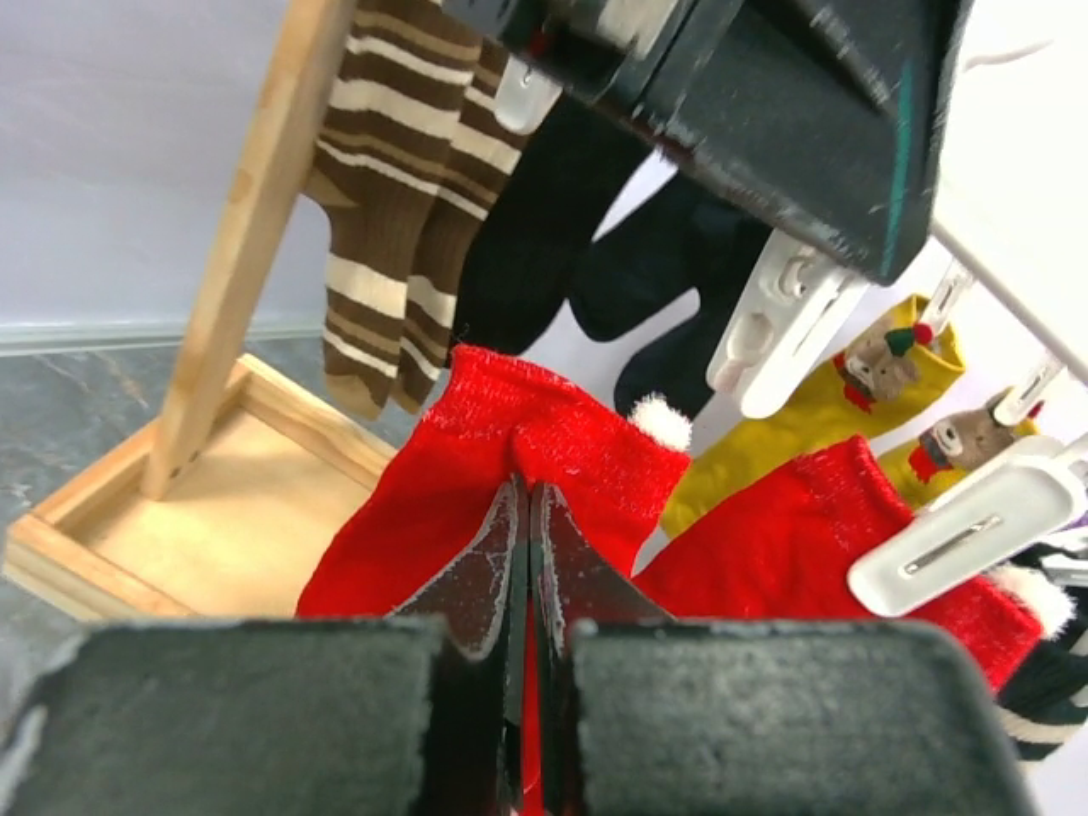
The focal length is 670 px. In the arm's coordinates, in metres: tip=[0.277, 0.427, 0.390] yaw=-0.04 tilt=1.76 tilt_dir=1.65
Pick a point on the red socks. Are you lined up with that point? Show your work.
Red socks: pixel (493, 459)
Where the gripper would land if lowered vertically: (532, 502)
Offset right in the picture: about -0.011 m
Offset up in the picture: about 0.005 m
Picture right, in the arm's axes = (cos(yaw), sin(yaw)) = (cos(-0.04), sin(-0.04)) = (0.999, -0.040)
Picture up, in the arm's axes = (-sin(yaw), cos(yaw)) = (0.040, 0.999)
Move = offset right * picture right + offset up * picture up = -0.011 * (0.999, -0.040) + 0.005 * (0.040, 0.999) = (-0.011, 0.005) m
Target = tip + move = (0.277, 0.427) + (-0.011, 0.005) = (0.266, 0.432) m
Distance to move = sqrt((-0.011)^2 + 0.005^2) = 0.012 m
Lined up (within 0.02 m)? 0.012 < 0.02, so yes
